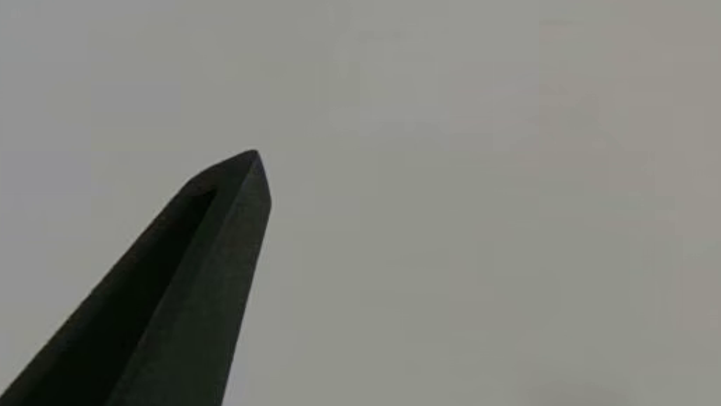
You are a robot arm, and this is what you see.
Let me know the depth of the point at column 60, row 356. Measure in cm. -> About 9.0 centimeters.
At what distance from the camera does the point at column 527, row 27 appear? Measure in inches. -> 13.1 inches from the camera.
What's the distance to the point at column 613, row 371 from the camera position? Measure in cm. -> Roughly 21.2 centimeters from the viewpoint.
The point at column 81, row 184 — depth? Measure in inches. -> Depth: 11.5 inches.
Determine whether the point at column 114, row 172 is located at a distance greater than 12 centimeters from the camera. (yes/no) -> yes
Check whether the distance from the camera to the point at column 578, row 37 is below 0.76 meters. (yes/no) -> yes
